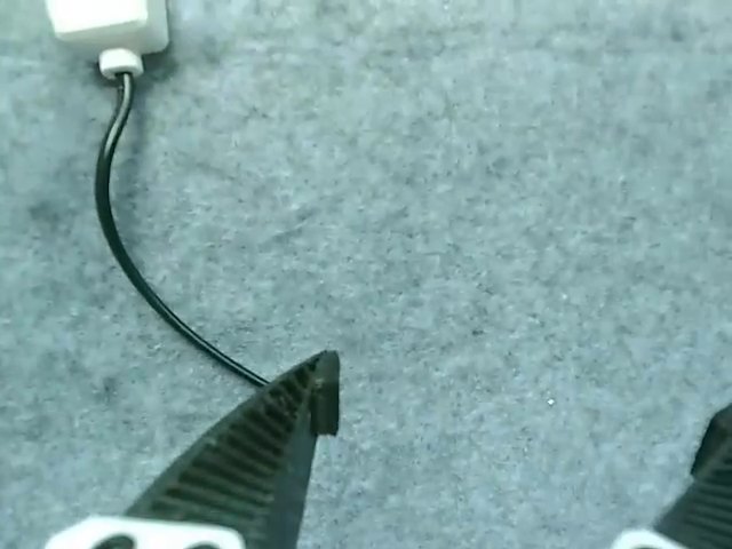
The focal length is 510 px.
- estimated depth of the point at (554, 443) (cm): 17
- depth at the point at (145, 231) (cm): 16
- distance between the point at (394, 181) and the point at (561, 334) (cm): 7
